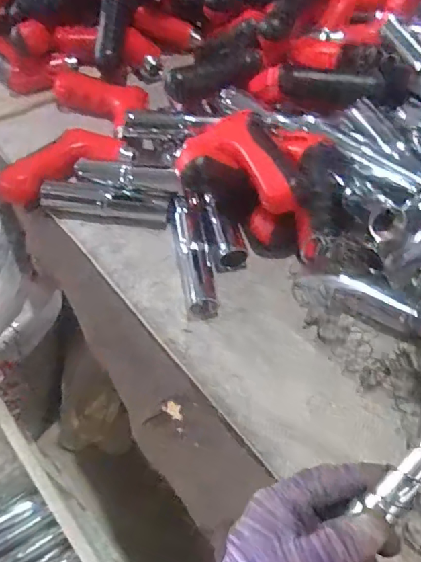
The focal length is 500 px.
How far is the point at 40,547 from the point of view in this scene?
783mm

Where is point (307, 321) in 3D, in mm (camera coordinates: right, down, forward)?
(83, 35, 432)

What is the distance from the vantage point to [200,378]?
0.403 meters

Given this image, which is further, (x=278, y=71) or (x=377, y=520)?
(x=278, y=71)

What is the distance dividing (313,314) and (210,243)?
0.367 ft

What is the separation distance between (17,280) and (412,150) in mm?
526

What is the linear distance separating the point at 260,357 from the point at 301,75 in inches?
10.51

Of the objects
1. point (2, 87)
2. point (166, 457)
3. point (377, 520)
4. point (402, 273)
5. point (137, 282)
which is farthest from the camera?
point (2, 87)

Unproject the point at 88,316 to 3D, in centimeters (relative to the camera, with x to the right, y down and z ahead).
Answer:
(-10.8, 3.2, 45.0)

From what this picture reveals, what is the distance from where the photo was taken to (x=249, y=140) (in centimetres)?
45.3

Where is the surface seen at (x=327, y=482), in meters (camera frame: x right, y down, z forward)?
(0.068, 0.118, 0.293)

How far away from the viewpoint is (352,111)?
1.516ft

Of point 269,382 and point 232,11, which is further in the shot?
point 232,11

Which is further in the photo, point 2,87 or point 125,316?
point 2,87

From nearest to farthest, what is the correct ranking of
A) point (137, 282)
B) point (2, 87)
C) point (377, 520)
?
1. point (377, 520)
2. point (137, 282)
3. point (2, 87)

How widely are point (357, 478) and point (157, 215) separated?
320mm

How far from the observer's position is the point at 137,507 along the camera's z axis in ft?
3.120

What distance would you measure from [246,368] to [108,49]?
1.324 ft

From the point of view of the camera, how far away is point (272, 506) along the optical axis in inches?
11.34

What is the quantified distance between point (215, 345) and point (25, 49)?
0.410 m

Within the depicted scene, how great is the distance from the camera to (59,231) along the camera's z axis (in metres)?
0.488

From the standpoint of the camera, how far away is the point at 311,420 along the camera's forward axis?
389 millimetres

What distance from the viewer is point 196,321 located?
0.437m
